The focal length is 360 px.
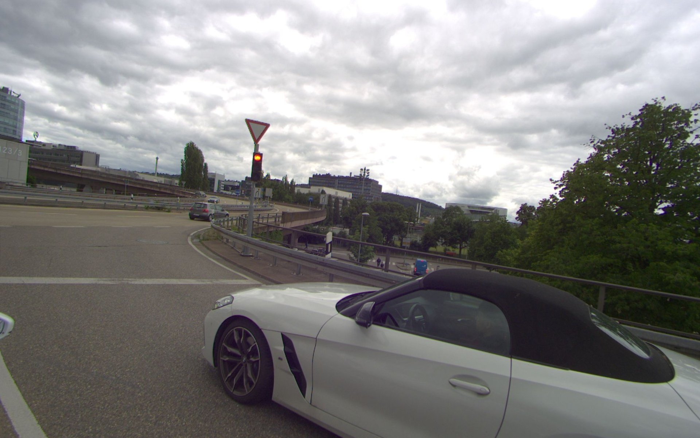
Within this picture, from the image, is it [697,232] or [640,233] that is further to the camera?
[697,232]

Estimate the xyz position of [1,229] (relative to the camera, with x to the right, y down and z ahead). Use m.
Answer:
(-11.04, 0.01, 11.34)

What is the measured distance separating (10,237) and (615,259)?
19816 mm

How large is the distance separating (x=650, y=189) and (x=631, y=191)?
0.60m

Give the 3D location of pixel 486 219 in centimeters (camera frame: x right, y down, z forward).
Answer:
(2313, -155, 6163)

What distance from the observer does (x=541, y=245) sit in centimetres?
2291

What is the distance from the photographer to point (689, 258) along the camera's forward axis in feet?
46.6

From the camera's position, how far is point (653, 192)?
14.3 metres

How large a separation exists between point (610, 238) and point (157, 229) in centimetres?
2020

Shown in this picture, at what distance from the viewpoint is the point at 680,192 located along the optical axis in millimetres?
13108

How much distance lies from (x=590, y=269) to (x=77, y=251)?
16.6 meters

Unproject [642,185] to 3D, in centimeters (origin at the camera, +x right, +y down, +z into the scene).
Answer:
(1132, -160, 1397)

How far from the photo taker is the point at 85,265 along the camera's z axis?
7438 mm

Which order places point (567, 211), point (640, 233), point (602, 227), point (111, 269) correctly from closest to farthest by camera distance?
point (111, 269)
point (640, 233)
point (602, 227)
point (567, 211)

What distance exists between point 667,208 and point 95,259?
771 inches

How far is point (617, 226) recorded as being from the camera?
50.2 ft

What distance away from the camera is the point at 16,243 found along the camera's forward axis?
29.5 ft

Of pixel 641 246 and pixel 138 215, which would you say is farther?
pixel 138 215

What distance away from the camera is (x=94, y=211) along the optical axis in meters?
25.7

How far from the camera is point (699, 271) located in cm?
1173

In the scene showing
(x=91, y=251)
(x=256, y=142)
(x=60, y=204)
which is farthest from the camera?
(x=60, y=204)

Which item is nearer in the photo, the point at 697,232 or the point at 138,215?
the point at 697,232

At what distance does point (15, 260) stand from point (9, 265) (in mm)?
549
